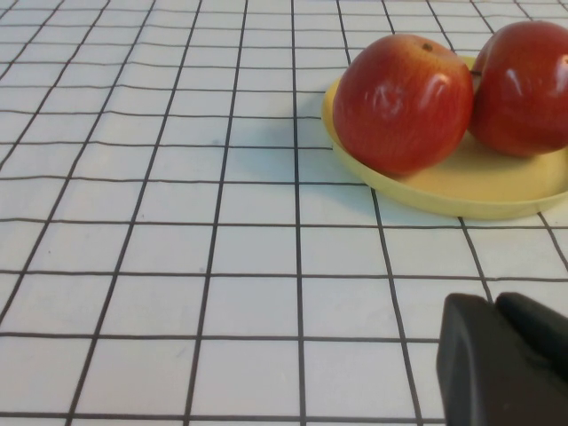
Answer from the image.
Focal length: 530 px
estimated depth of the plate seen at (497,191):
33 centimetres
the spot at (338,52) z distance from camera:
48 centimetres
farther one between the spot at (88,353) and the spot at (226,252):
the spot at (226,252)
